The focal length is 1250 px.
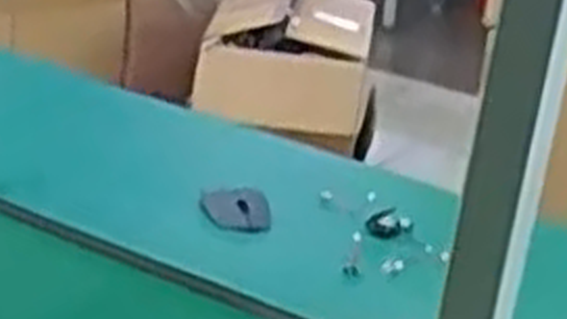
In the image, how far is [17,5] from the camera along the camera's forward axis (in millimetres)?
2169

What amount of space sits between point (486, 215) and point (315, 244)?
0.265 metres

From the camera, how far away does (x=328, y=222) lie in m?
1.079

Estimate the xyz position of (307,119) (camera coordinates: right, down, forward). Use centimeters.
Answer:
(4.5, -7.4, 234.7)

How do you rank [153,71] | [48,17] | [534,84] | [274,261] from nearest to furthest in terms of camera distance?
[534,84] < [274,261] < [48,17] < [153,71]

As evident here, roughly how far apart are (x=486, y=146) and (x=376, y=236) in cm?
31.2

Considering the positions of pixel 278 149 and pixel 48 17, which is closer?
pixel 278 149

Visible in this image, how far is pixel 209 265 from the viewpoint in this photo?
3.319 feet

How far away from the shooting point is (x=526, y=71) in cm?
75.8

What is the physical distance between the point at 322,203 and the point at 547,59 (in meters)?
0.397

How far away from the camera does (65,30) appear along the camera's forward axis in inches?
89.24

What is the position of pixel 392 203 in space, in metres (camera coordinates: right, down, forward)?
(0.097, 0.039, 1.110)

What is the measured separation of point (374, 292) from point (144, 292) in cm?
20.0

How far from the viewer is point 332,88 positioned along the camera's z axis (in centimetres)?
235.4

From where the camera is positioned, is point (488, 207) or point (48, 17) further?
point (48, 17)

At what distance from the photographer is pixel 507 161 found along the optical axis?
787 millimetres

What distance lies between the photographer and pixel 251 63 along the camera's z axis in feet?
7.698

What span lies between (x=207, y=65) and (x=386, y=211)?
1.271 m

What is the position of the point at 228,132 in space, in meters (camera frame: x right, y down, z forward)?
(-0.054, -0.027, 1.230)

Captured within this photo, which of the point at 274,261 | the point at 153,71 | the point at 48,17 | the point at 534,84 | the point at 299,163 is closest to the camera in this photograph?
the point at 534,84

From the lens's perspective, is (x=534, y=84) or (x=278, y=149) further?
(x=278, y=149)

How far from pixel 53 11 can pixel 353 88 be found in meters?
0.573

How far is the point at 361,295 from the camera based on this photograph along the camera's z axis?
979 mm
